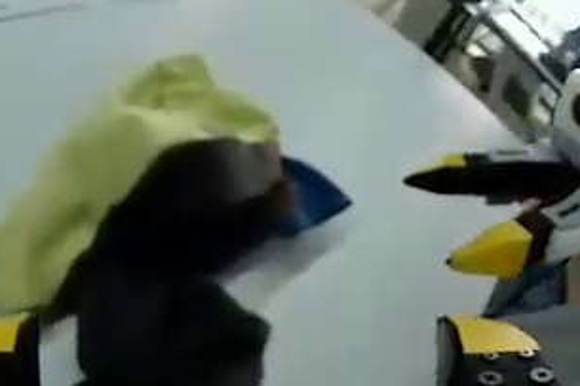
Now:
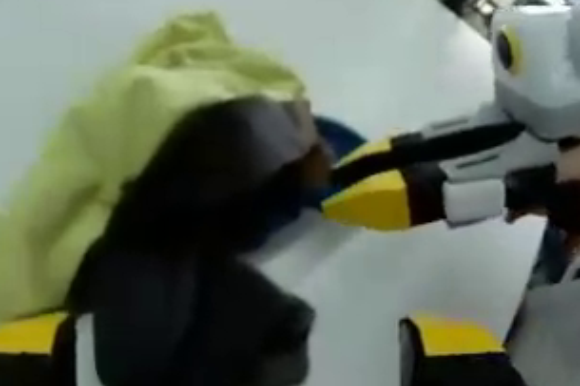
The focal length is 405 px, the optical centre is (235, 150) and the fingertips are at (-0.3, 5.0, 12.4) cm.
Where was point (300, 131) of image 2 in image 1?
[267, 170]
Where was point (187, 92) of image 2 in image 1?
[168, 130]
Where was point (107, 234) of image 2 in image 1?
[93, 248]
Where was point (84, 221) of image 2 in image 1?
[73, 236]
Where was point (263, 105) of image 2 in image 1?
[235, 145]
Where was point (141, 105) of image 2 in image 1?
[127, 140]
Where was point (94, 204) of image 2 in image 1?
[82, 222]
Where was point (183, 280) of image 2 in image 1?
[156, 292]
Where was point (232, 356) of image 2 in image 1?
[197, 360]
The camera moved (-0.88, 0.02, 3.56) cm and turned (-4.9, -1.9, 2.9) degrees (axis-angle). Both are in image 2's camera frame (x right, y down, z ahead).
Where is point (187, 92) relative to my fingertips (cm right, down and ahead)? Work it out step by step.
In image 1: (168, 130)
Lens distortion: small
With the camera's turn undone = (168, 130) rotated by (4.9, 1.9, -2.9) degrees = (179, 98)
Disparity in x = 179 - 187 = -8 px, too small to triangulate
Depth by eye: about 23.8 cm
Right of the camera = (x - centre x) * depth / focal length = (187 - 235) * 23.8 / 405 = -2.8 cm
Down from the camera = (y - centre y) * depth / focal length = (92 - 150) * 23.8 / 405 = -3.4 cm
From the fingertips = (right, down, depth) - fingertips = (-2.8, -3.4, 23.8) - (-0.3, 5.0, 12.4) = (-2.5, -8.4, 11.4) cm
Would the fingertips close on that exact spot? no
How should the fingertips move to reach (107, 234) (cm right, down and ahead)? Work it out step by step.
In image 1: (93, 248)
Lens distortion: too large to triangulate
Depth by eye: about 19.0 cm
Right of the camera: about -6.4 cm
Down from the camera: about 4.2 cm
From the fingertips = (right, down, depth) - fingertips = (-6.4, 4.2, 19.0) - (-0.3, 5.0, 12.4) = (-6.1, -0.8, 6.6) cm
Would the fingertips close on that exact spot? no
